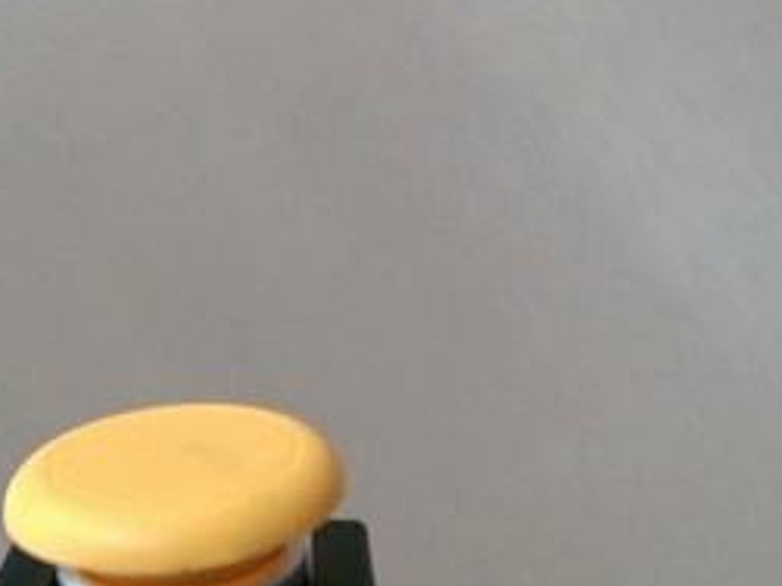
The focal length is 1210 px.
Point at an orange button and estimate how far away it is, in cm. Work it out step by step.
Location: (163, 500)
Edges: (4, 503), (338, 503)
Apparent size = 338 - 4 = 334 px
Real size ~ 3.6 cm
Depth = focal length * real size / apparent size = 1210 * 3.6 / 334 = 13.0 cm
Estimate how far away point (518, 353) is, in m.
0.342
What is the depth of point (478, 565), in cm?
32.9
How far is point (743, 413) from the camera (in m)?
0.307
